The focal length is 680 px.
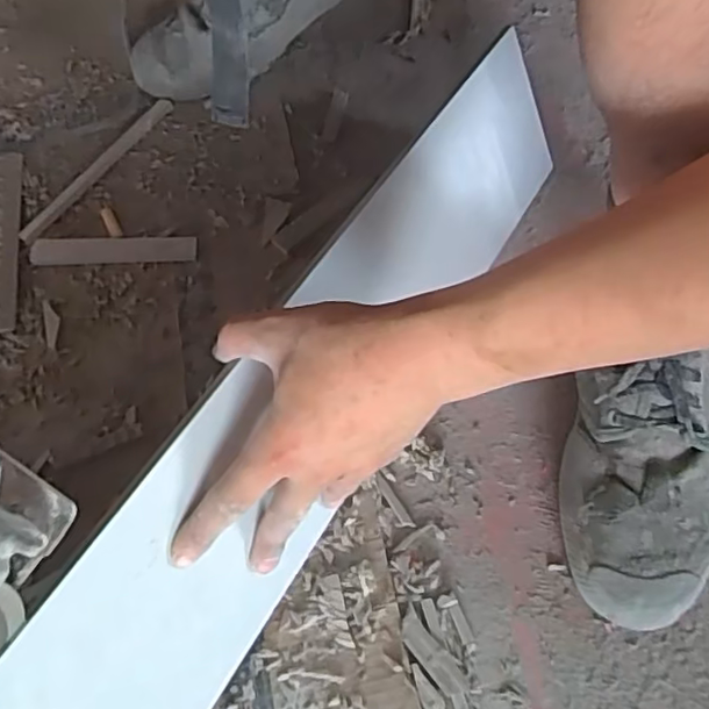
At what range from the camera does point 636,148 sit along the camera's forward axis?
0.29 metres

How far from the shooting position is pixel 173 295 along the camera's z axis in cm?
52.0

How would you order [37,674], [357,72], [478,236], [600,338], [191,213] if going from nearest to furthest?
[600,338], [37,674], [478,236], [191,213], [357,72]

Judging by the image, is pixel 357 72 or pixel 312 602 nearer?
pixel 312 602

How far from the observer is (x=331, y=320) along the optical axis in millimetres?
311

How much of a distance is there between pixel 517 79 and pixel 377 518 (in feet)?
1.13

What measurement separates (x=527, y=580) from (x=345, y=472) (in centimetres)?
16.2

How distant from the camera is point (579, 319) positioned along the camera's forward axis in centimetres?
24.8

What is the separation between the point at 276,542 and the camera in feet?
1.23

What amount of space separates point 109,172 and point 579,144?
0.41m

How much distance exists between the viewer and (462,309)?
27.3cm

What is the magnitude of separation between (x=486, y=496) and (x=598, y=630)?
101mm

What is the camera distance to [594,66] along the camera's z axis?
0.26m

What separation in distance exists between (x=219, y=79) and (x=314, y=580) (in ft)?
1.03

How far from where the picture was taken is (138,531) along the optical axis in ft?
1.08

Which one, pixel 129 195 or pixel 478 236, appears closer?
pixel 478 236

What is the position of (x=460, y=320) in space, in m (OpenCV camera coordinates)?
(0.043, -0.014, 0.273)

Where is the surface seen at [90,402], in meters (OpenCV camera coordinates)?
(-0.181, 0.033, 0.476)

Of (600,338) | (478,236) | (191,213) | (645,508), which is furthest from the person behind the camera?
(191,213)

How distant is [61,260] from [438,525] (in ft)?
1.15

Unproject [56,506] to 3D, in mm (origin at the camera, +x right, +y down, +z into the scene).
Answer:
(-128, 65, 301)

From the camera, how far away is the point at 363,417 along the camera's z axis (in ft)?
1.02

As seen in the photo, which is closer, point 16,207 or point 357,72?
point 16,207
